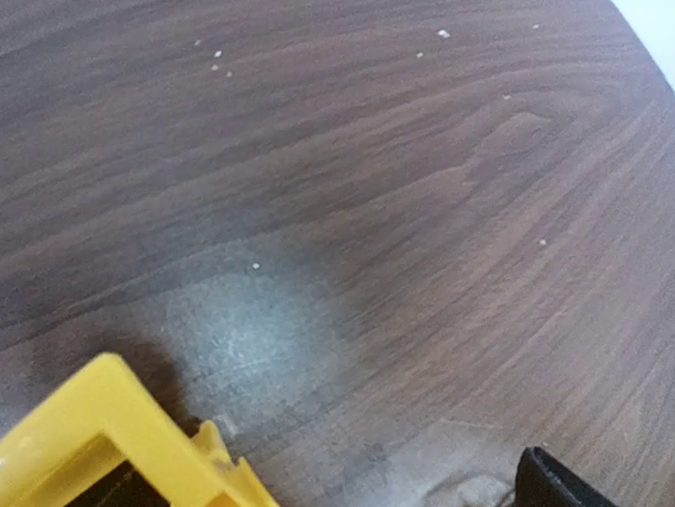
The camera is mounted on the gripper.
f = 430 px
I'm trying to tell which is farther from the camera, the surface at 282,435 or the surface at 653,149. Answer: The surface at 653,149 is deeper.
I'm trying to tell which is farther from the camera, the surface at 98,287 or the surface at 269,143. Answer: The surface at 269,143 is deeper.
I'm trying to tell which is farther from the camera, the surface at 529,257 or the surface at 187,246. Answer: The surface at 529,257 is deeper.
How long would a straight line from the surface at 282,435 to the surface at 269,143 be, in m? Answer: Around 0.115 m, point to point.
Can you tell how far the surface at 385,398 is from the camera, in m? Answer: I'd say 0.159 m.
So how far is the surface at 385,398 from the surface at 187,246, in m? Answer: ~0.094 m
